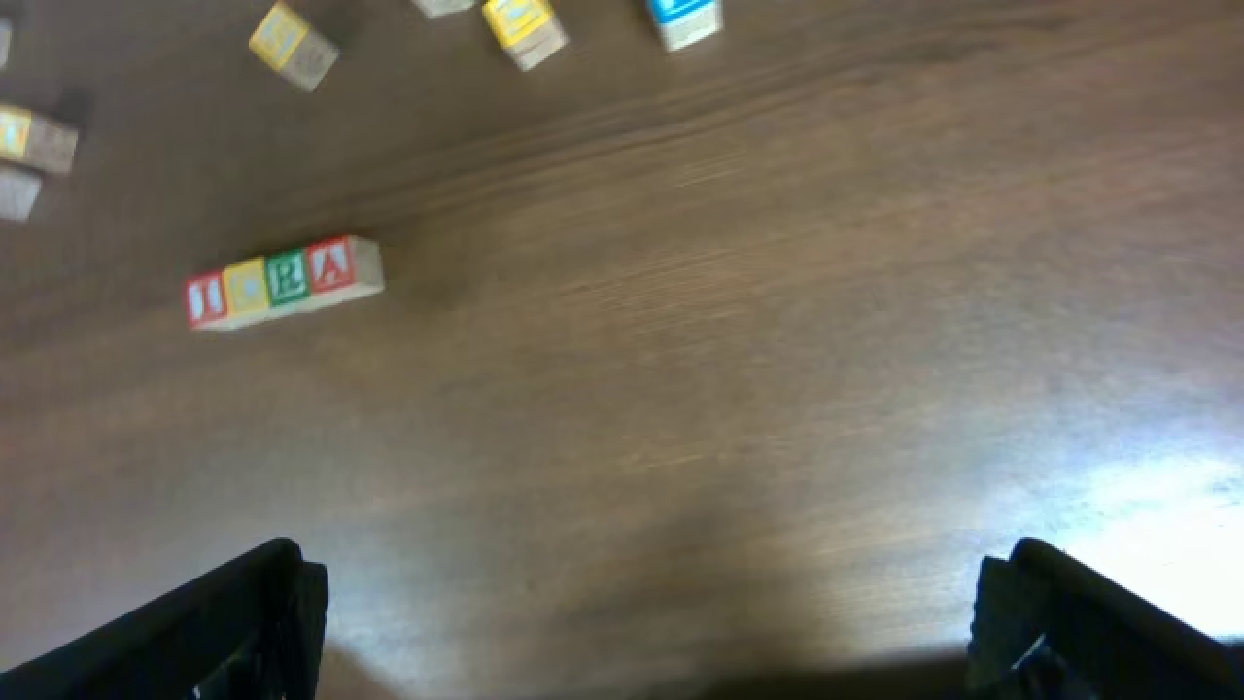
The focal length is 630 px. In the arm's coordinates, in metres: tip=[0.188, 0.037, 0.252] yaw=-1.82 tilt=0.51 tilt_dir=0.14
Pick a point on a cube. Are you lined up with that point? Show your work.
Cube: pixel (292, 47)
Spot straight below the gripper: (716, 428)
Offset right in the picture: about -0.260 m
Offset up in the picture: about 0.233 m
Picture right, in the arm's axes = (cos(yaw), sin(yaw)) = (cos(-1.82), sin(-1.82)) = (-0.247, -0.969)
Picture up, in the arm's axes = (-sin(yaw), cos(yaw)) = (0.969, -0.247)
Move = offset right * picture right + offset up * picture up = -0.260 * (-0.247, -0.969) + 0.233 * (0.969, -0.247) = (0.290, 0.194) m
New position = tip + move = (0.188, 0.037) + (0.290, 0.194) = (0.478, 0.231) m
Distance to move = sqrt(0.290^2 + 0.194^2) = 0.349 m
Lined up (within 0.02 m)? 0.349 >= 0.02, so no
